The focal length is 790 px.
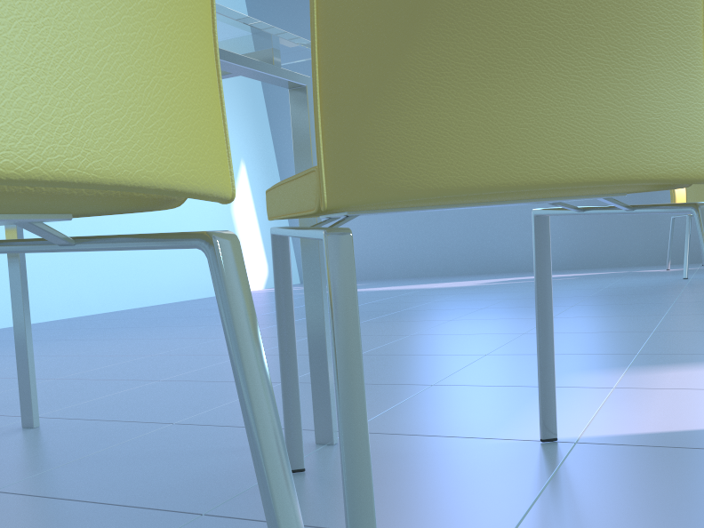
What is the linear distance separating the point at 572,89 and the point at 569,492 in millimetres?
473

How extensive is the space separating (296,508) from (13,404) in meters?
1.48

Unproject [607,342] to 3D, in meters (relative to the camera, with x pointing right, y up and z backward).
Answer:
(0.65, -0.20, -2.01)

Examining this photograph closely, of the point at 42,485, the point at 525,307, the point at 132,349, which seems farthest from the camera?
the point at 525,307

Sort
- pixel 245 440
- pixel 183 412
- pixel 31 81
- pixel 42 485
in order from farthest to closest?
1. pixel 183 412
2. pixel 245 440
3. pixel 42 485
4. pixel 31 81

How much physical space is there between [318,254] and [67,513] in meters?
0.49

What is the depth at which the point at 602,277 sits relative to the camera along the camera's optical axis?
4.45m

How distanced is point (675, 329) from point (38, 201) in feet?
6.85

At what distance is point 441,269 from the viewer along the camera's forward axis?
5.88 meters

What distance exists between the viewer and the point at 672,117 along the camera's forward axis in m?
0.69

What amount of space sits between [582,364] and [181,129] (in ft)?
4.87

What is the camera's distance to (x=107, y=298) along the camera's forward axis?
4589 mm

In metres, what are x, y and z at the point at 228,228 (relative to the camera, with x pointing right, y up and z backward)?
(-0.89, 0.25, -5.66)

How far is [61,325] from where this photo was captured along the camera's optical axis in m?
3.85

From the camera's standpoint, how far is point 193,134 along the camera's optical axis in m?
0.41

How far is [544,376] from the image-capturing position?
1.10 m

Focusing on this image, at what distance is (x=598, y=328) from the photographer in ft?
7.55

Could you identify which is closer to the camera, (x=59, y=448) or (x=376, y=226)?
(x=59, y=448)

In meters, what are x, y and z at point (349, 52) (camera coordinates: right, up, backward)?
(0.00, 0.17, -0.64)

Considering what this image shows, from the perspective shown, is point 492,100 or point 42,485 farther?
point 42,485

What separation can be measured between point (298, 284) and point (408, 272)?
94 centimetres

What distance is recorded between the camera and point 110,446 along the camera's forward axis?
1274 mm

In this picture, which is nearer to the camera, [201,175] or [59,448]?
[201,175]
